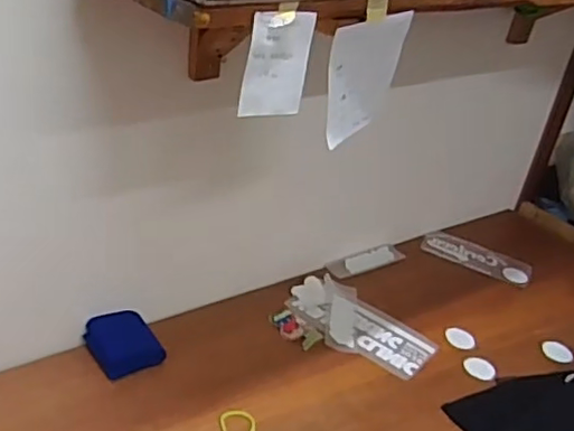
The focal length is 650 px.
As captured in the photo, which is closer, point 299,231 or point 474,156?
point 299,231

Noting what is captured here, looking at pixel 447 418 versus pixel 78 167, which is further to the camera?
pixel 447 418

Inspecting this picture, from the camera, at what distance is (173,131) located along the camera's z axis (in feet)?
3.478

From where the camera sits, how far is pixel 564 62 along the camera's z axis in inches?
64.18

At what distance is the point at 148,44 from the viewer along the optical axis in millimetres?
947

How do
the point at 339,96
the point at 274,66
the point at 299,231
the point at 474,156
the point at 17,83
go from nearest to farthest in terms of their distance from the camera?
1. the point at 274,66
2. the point at 339,96
3. the point at 17,83
4. the point at 299,231
5. the point at 474,156

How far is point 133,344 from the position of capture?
109.8 centimetres

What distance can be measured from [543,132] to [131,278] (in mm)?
1168

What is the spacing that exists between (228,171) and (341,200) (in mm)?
336

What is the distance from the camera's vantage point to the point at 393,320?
132.8cm

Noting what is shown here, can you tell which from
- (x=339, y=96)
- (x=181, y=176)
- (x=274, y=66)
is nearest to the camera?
(x=274, y=66)

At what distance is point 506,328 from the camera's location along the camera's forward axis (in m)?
1.379

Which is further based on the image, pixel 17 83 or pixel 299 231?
pixel 299 231

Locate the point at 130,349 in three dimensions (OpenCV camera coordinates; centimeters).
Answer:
(-27.3, 23.2, 109.1)

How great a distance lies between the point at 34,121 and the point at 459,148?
3.334 ft

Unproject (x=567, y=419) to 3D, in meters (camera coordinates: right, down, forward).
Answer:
(0.407, 0.301, 0.995)

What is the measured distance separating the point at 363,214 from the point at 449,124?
287 mm

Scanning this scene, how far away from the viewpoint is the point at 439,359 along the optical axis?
1.236m

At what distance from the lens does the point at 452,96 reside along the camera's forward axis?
1.487 metres

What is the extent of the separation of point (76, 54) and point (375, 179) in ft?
2.524

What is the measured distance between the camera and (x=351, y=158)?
1395 millimetres

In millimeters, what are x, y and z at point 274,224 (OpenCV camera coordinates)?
(-30, 19, 1297)

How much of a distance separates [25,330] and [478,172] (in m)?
1.143
